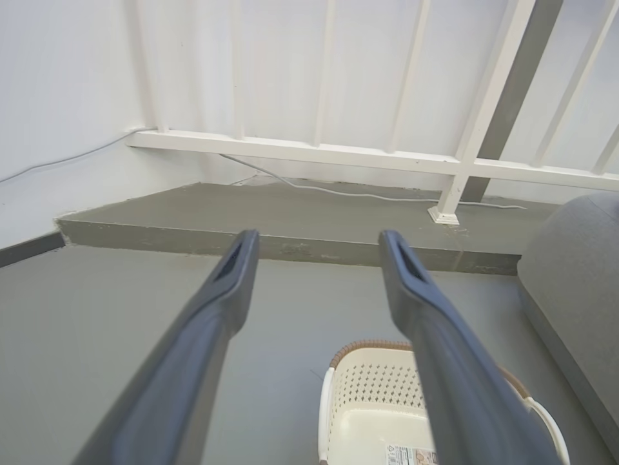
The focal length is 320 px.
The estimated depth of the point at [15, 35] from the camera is 0.525 m.
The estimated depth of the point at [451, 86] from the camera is 0.930 m.
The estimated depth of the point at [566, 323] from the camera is 0.550 m.
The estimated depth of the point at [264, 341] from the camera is 0.627 m.
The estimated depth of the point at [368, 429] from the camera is 0.512 m.
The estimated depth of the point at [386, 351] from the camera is 0.492 m.
